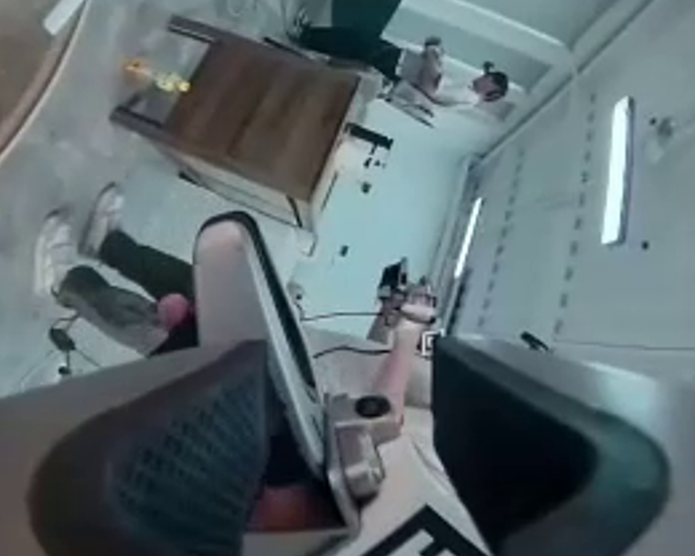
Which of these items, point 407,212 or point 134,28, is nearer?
point 134,28

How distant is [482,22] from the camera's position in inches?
145.38

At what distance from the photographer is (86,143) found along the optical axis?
1133 millimetres

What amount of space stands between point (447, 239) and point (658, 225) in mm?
3305

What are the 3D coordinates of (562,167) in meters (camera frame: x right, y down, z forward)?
(2.365, -1.089, 3.991)

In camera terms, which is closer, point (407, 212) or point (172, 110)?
point (172, 110)

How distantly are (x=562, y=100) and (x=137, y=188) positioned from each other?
4702 mm

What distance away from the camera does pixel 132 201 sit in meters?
1.611

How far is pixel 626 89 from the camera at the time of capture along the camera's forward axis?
2990 millimetres

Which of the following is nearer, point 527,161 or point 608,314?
point 608,314

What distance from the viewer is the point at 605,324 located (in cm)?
286.3

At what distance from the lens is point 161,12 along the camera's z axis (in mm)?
1118

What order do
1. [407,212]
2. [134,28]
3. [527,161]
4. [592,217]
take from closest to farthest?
1. [134,28]
2. [592,217]
3. [527,161]
4. [407,212]

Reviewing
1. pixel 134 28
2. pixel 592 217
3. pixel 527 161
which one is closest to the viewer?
pixel 134 28

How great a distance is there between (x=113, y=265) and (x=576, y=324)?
331.4 centimetres

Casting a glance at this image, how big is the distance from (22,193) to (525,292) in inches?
168.97

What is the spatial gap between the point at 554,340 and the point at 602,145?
1857mm

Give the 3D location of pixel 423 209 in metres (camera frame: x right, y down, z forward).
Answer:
(1.085, -0.934, 5.643)

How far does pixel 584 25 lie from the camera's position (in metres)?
3.247

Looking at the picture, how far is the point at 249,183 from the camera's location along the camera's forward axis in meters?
1.252

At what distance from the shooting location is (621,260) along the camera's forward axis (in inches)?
111.01

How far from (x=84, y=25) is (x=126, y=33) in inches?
7.98

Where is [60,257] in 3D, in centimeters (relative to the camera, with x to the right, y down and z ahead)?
(-101.8, -1.2, 129.2)
